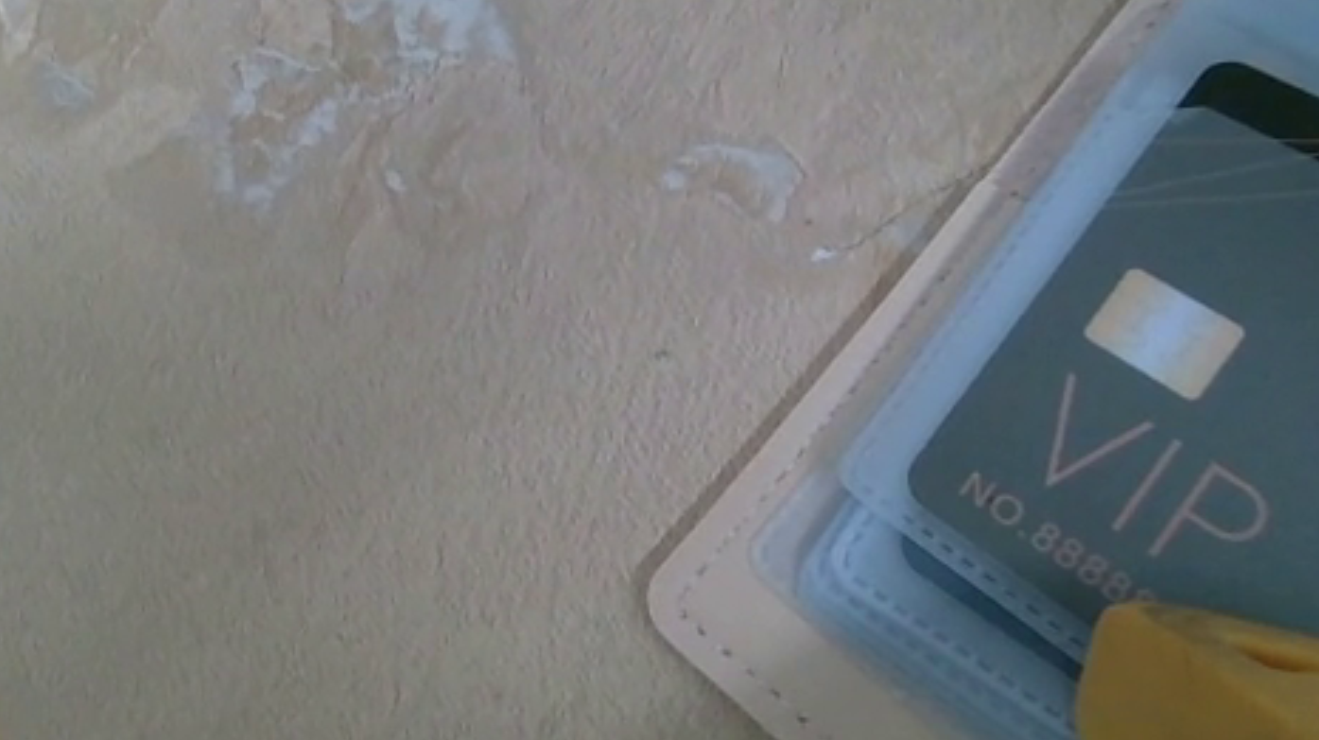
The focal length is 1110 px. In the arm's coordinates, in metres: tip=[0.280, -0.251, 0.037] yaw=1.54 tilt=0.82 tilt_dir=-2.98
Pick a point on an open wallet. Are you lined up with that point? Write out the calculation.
Open wallet: pixel (736, 605)
Going straight down, the gripper lands at: (563, 664)
Error right in the picture ≈ 0.018 m
Error up in the picture ≈ 0.007 m
Picture right, in the arm's axes = (cos(yaw), sin(yaw)) = (cos(1.54), sin(1.54)) = (0.031, 1.000)
Picture up, in the arm's axes = (-sin(yaw), cos(yaw)) = (-1.000, 0.031)
Move = error right * picture right + error up * picture up = 0.018 * (0.031, 1.000) + 0.007 * (-1.000, 0.031) = (-0.006, 0.018) m
New position = tip + move = (0.280, -0.251) + (-0.006, 0.018) = (0.274, -0.233) m
Distance to move = sqrt((-0.006)^2 + 0.018^2) = 0.019 m
Lined up (within 0.02 m)? 0.019 < 0.02, so yes
